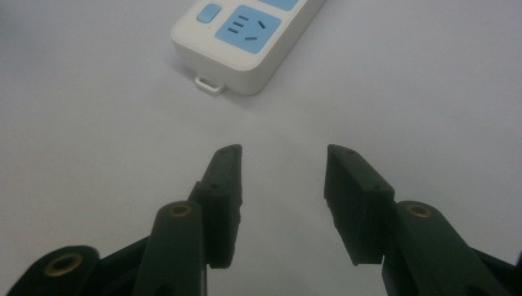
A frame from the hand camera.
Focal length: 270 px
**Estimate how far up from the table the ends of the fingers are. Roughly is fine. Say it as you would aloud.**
six centimetres

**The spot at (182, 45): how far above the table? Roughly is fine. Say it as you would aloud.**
three centimetres

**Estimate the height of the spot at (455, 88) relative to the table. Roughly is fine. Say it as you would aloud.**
zero centimetres

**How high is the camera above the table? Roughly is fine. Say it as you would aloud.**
seventeen centimetres

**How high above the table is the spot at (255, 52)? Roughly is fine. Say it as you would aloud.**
three centimetres

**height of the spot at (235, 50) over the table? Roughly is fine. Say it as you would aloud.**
three centimetres

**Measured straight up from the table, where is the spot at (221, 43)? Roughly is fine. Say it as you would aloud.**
three centimetres

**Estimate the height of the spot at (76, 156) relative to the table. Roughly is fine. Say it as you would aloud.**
zero centimetres

